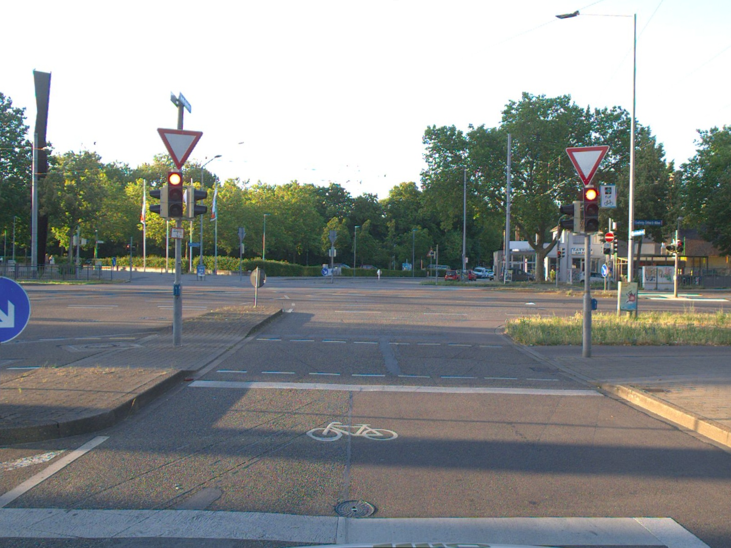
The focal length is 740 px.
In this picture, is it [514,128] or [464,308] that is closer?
[464,308]

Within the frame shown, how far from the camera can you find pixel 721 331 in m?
18.2

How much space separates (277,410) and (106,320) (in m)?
14.0

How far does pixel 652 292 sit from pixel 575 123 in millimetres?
32140

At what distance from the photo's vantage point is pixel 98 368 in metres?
10.4

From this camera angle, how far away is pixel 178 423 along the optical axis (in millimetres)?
7586

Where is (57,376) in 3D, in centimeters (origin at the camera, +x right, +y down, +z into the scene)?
(-396, 125, 967)

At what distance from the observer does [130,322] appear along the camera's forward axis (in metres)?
19.9

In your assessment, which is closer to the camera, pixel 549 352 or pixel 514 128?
pixel 549 352

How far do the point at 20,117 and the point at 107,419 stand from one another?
7359 centimetres

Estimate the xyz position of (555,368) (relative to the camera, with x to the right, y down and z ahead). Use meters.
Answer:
(3.31, 1.58, 12.79)

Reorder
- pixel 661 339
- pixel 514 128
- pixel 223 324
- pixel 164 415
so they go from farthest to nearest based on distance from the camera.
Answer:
pixel 514 128 > pixel 223 324 > pixel 661 339 > pixel 164 415

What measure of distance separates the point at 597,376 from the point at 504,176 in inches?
2275

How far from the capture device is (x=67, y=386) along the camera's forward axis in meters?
8.84

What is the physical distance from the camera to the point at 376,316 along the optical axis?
23496 mm

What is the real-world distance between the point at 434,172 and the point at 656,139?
63.9 feet

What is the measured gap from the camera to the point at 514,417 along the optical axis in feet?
26.4

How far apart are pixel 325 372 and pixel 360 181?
29.5 meters

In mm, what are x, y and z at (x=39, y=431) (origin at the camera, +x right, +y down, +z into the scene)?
(-2887, 1329, 6652)

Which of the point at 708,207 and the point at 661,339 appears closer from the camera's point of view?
the point at 661,339

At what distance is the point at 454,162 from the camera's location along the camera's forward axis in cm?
7160

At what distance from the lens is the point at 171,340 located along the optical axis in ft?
49.6

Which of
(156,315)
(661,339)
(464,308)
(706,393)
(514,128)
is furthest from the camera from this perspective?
(514,128)
